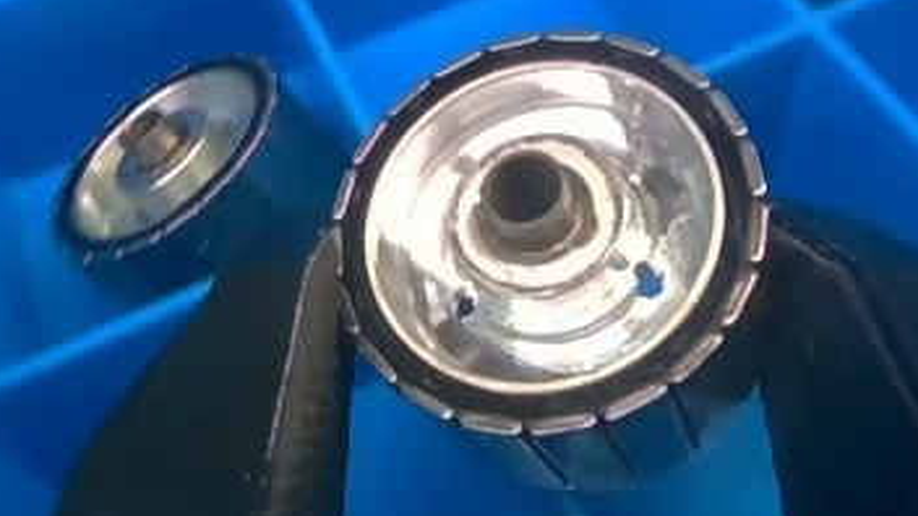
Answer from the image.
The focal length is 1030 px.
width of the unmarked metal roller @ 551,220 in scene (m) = 0.04
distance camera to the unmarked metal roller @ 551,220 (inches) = 4
